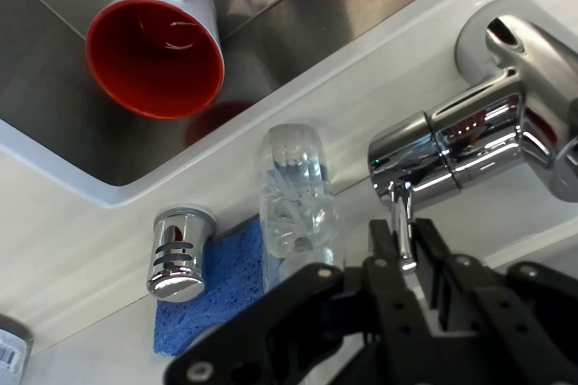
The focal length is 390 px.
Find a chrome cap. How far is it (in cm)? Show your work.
Pixel: (181, 251)
Opposite edges: (176, 302), (187, 204)
Apparent size = sqrt((187 - 176)^2 + (302 - 204)^2) = 99 px
Real size: about 6.9 cm
Distance = focal length * real size / apparent size = 390 * 6.9 / 99 = 27.2 cm
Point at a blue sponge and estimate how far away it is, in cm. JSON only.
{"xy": [222, 289], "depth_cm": 27.1}
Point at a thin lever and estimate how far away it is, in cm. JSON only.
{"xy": [402, 216], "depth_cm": 17.2}
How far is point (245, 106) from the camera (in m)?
0.279
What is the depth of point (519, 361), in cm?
7.6
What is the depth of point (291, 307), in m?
0.104
